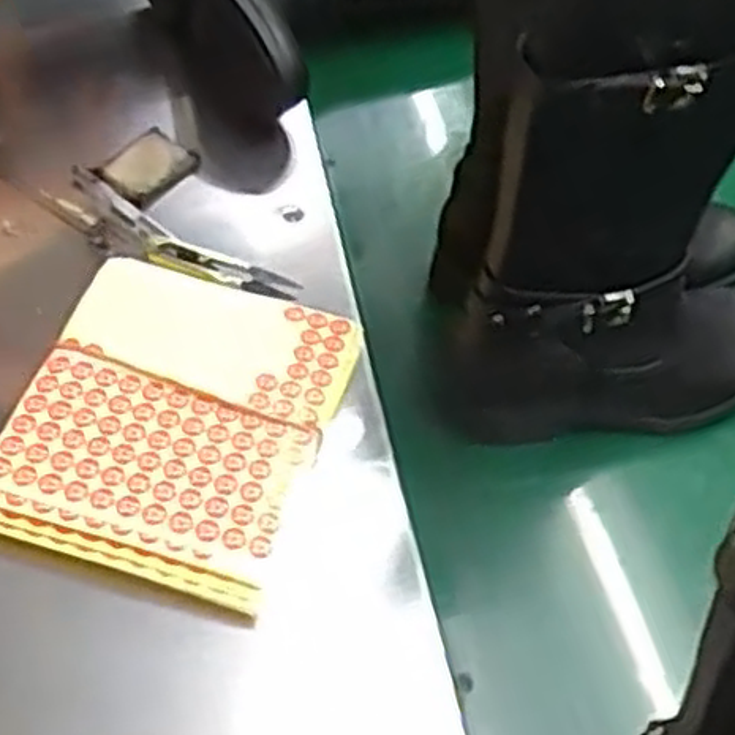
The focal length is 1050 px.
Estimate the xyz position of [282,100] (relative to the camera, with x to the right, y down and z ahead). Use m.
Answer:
(-0.063, -0.197, 0.768)

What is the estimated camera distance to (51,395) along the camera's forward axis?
562 mm

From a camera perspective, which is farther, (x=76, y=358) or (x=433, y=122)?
(x=433, y=122)

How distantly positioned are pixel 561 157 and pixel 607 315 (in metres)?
0.111

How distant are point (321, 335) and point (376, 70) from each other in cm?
35.8

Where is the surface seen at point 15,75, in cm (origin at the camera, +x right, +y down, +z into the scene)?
(-33.0, -27.4, 96.2)

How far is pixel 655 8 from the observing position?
431mm

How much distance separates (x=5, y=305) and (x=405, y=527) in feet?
1.110

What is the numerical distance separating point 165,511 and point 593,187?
0.887 ft

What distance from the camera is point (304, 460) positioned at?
0.563 metres

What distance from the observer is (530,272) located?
22.93 inches

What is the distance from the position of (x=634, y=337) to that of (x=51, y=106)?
62.4 centimetres

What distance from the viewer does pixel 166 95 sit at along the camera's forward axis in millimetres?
887

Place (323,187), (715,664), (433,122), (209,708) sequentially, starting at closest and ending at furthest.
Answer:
(715,664) < (209,708) < (323,187) < (433,122)

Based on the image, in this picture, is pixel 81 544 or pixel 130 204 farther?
pixel 130 204

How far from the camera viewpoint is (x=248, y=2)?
720mm

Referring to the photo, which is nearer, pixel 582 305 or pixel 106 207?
pixel 582 305

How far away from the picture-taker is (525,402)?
63.4 centimetres

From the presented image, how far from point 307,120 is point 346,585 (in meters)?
0.332

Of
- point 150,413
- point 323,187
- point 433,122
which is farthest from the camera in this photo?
point 433,122

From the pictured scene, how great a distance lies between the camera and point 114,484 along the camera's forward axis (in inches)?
21.16

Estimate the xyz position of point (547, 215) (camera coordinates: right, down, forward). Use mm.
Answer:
(93, -78, 545)

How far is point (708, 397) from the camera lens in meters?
0.644
